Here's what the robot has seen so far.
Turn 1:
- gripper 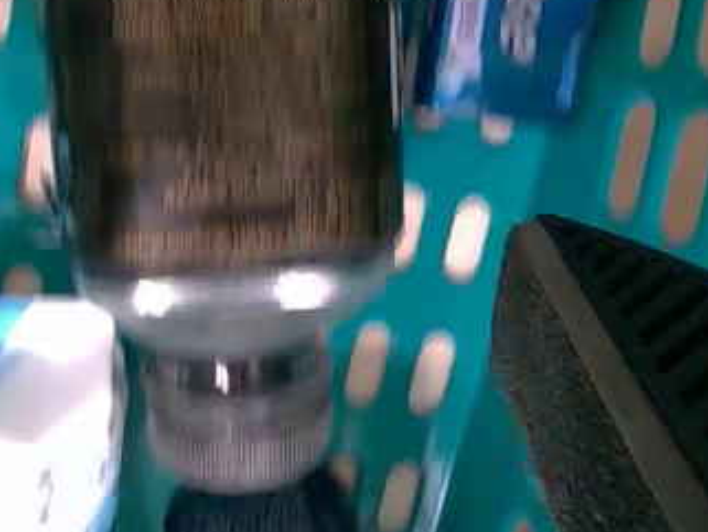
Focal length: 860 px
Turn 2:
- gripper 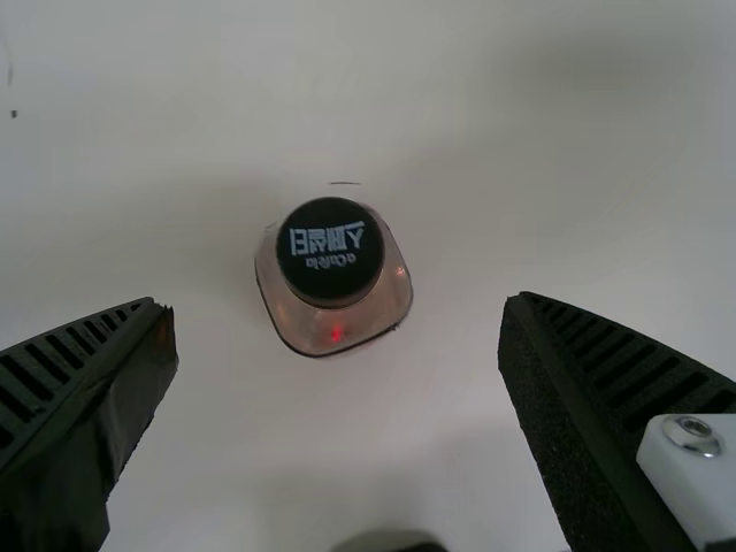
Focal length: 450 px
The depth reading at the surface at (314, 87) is 35.9cm.
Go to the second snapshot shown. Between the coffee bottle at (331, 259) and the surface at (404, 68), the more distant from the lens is the surface at (404, 68).
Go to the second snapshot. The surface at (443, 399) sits 31.0cm from the camera.
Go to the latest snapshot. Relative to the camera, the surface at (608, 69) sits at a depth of 37.9cm.
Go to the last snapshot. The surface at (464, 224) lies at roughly 34.0cm from the camera.
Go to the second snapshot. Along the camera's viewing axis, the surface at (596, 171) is 35.6cm out.
